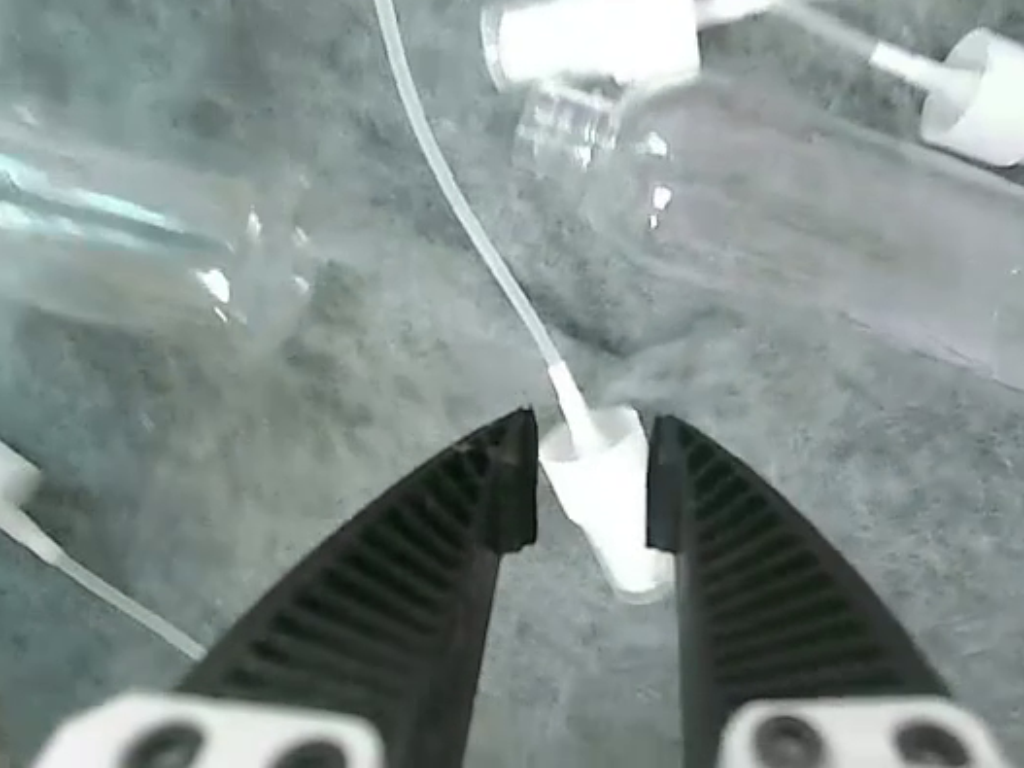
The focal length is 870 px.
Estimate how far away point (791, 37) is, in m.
0.182
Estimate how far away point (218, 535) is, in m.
0.212
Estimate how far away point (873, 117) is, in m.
0.185
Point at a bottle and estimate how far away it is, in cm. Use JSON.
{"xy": [727, 185], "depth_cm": 18.9}
